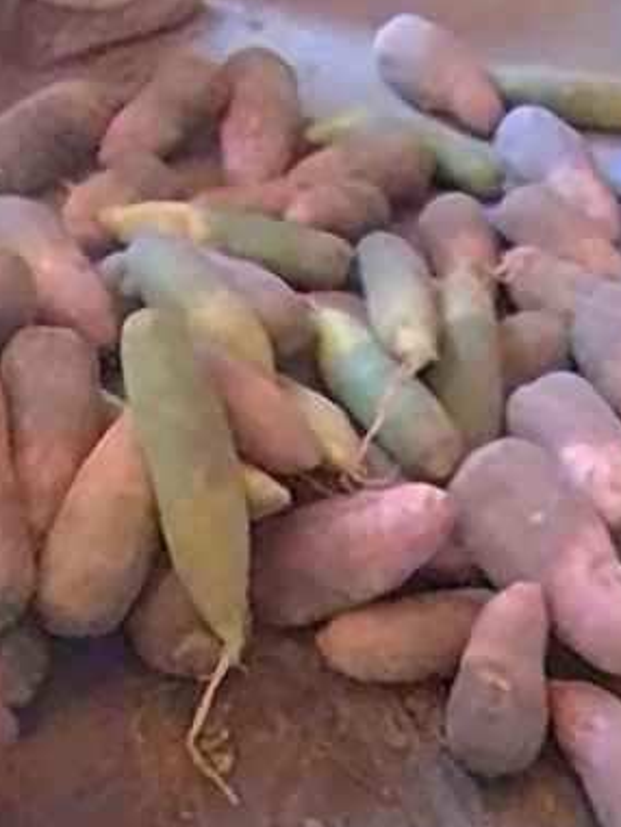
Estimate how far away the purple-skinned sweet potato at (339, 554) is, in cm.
86.2
